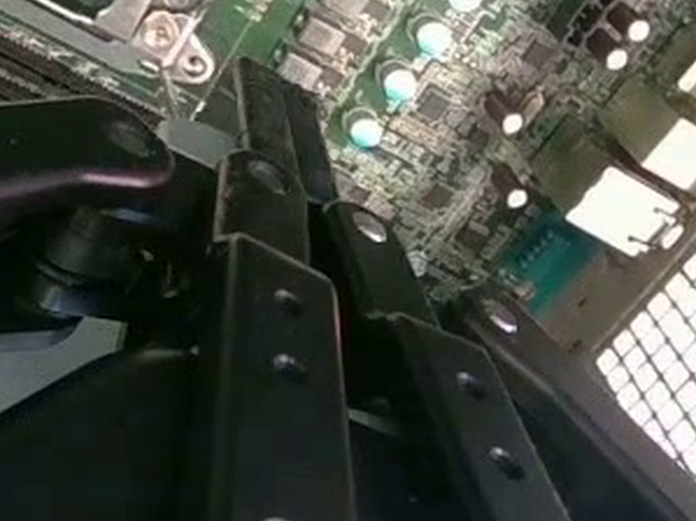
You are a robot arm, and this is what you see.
Prompt: Please report the distance between the lens and the spot at (566, 1).
A: 13.2 cm
B: 23.3 cm
Response: B

Prompt: Quick sanity check: the spot at (294, 366) more than 10 cm out from the camera?
A: Yes
B: No
Response: B

Prompt: How much distance separates the camera from the spot at (638, 398)?
A: 4.3 cm
B: 7.5 cm
C: 13.2 cm
D: 23.0 cm
Response: D

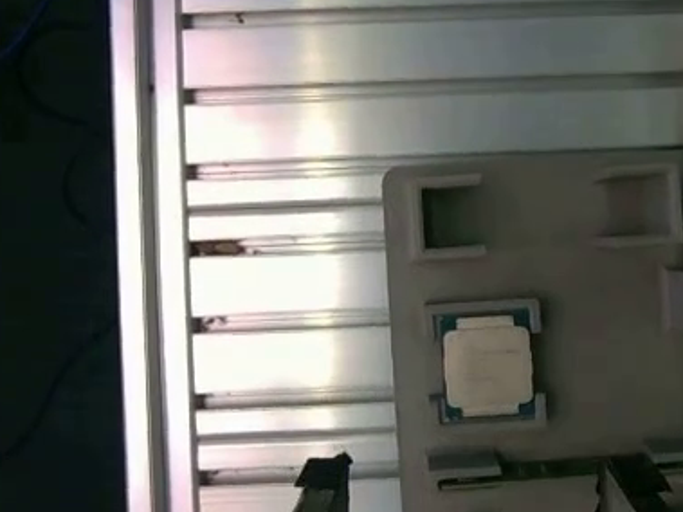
Prompt: Please report the distance between the lens and the grey fixture at (579, 255).
A: 35.6 cm
B: 11.5 cm
C: 24.4 cm
D: 16.7 cm
Response: A

Prompt: Quick sanity check: the cpu at (489, 368) more than 50 cm out from the camera?
A: No
B: Yes
Response: A

Prompt: How much distance separates the camera from the spot at (460, 487)?
A: 126.3 cm
B: 66.4 cm
C: 34.9 cm
Response: C

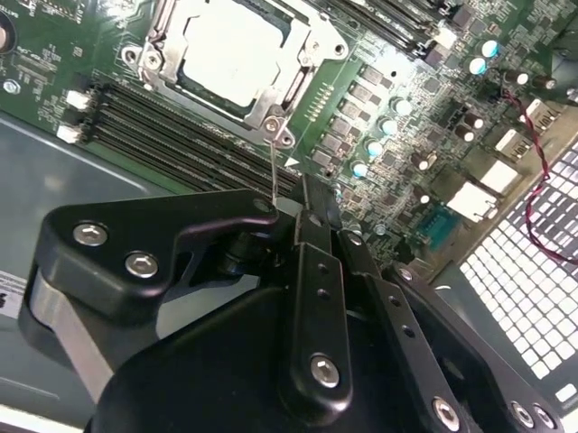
Prompt: Please report the distance between the lens and the spot at (485, 408).
A: 13.7 cm
B: 4.8 cm
C: 8.1 cm
Response: C

Prompt: Quick sanity check: the spot at (108, 358) more than 3 cm out from the camera?
A: No
B: Yes
Response: B

Prompt: How much distance separates the camera from the spot at (420, 81)?
A: 93.4 cm
B: 42.8 cm
C: 203.9 cm
D: 19.6 cm
Response: D

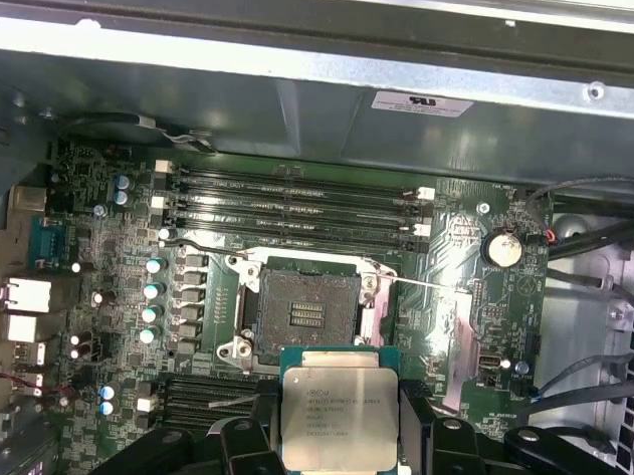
Prompt: Please report the distance between the lens and the cpu at (339, 407).
A: 26.4 cm
B: 49.2 cm
C: 7.6 cm
D: 14.1 cm
Response: D

Prompt: Quick sanity check: the motherboard at (451, 326) more than 40 cm out from the camera?
A: No
B: Yes
Response: A

Prompt: How much distance separates the camera from the open socket at (305, 316)?
A: 62.2 cm
B: 14.8 cm
C: 23.9 cm
D: 38.5 cm
Response: C

